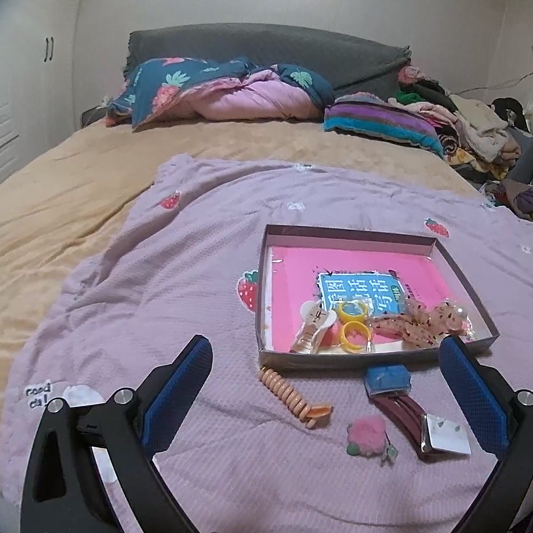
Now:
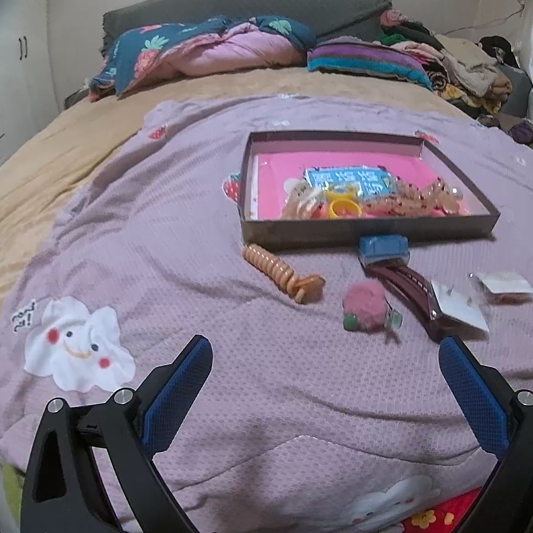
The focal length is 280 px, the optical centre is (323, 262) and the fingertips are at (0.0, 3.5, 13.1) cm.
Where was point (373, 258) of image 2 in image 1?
[378, 390]
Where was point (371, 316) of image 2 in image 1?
[372, 449]
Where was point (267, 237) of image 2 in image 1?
[282, 363]
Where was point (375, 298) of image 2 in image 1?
[376, 435]
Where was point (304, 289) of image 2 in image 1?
[315, 420]
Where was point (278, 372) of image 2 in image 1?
[289, 487]
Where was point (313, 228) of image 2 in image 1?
[326, 359]
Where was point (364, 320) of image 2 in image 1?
[366, 451]
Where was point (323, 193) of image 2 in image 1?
[336, 311]
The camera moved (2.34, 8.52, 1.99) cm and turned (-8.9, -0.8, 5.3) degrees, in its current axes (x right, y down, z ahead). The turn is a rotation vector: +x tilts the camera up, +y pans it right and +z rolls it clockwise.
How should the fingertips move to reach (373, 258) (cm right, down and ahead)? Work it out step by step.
Match in image 1: (378, 390)
Lens distortion: too large to triangulate
Estimated depth ≈ 25.0 cm
Right of the camera = (x - centre x) · depth / focal length = (373 - 323) · 25.0 / 280 = 4.5 cm
Down from the camera = (y - centre y) · depth / focal length = (258 - 262) · 25.0 / 280 = -0.4 cm
Offset = (right, down, depth) - fingertips = (4.5, -0.4, 25.0) - (0.0, 3.5, 13.1) = (4.5, -3.9, 11.9) cm
Would the fingertips close on that exact spot? no
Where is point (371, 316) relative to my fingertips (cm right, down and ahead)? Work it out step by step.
Match in image 1: (372, 449)
Lens distortion: too large to triangulate
Estimated depth ≈ 20.7 cm
Right of the camera ≈ 3.7 cm
Down from the camera ≈ 4.1 cm
Offset = (right, down, depth) - fingertips = (3.7, 4.1, 20.7) - (0.0, 3.5, 13.1) = (3.7, 0.6, 7.6) cm
Would the fingertips close on that exact spot? no
